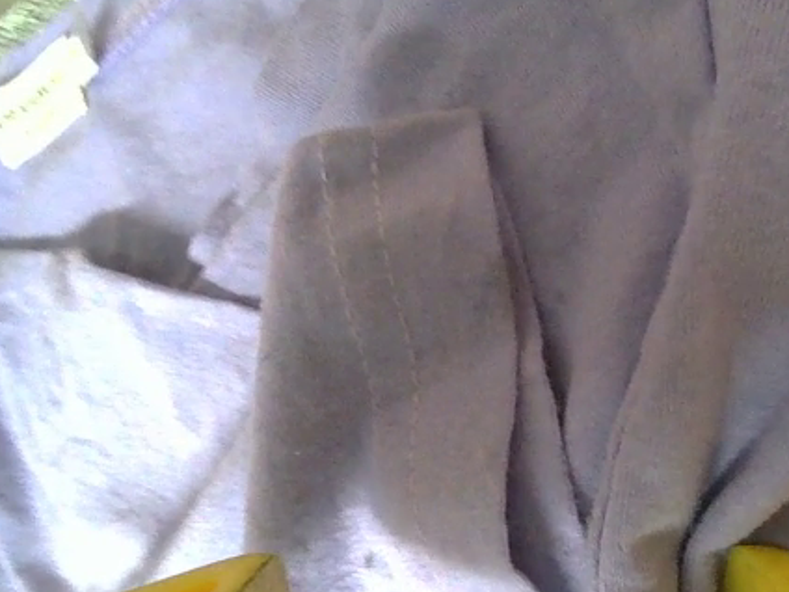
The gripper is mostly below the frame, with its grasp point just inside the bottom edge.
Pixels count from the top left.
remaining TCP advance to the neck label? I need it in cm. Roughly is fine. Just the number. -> 12
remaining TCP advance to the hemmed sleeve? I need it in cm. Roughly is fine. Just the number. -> 3
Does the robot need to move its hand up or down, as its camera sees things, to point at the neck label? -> up
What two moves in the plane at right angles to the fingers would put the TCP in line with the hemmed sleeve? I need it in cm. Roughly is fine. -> 2 left; 2 up
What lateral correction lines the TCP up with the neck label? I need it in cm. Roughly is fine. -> 12 left
